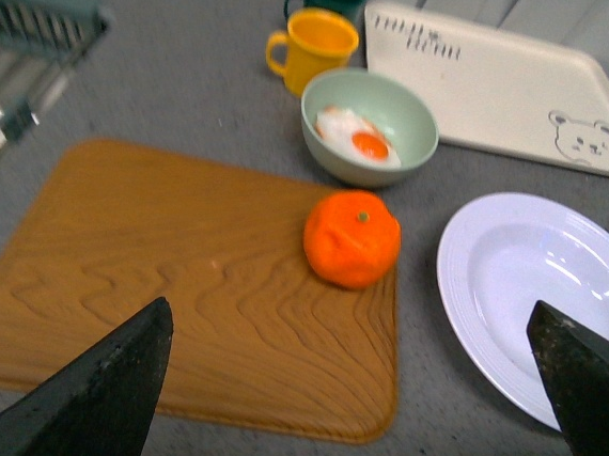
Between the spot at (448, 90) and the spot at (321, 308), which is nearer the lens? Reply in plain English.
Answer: Comparing the spot at (321, 308) and the spot at (448, 90), the smaller distance from the camera belongs to the spot at (321, 308).
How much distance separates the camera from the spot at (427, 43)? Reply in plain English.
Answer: Seen from the camera, the spot at (427, 43) lies at a depth of 60.9 cm.
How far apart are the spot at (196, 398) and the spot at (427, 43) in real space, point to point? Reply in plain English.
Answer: Taking depth into account, the spot at (196, 398) and the spot at (427, 43) are 56.0 cm apart.
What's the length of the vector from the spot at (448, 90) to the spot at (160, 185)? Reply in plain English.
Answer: In the real scene, the spot at (448, 90) and the spot at (160, 185) are separated by 38.7 cm, point to point.
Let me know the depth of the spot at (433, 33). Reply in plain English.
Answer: The spot at (433, 33) has a depth from the camera of 62.7 cm.
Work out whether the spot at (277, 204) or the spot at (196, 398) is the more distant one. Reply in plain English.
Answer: Ranking the spot at (277, 204) and the spot at (196, 398) by depth, the farther comes out as the spot at (277, 204).
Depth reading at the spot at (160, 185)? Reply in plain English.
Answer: The spot at (160, 185) is at a depth of 36.6 cm.
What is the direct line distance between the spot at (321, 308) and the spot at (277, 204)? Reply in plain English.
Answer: The estimated distance from the spot at (277, 204) to the spot at (321, 308) is 10.3 cm.
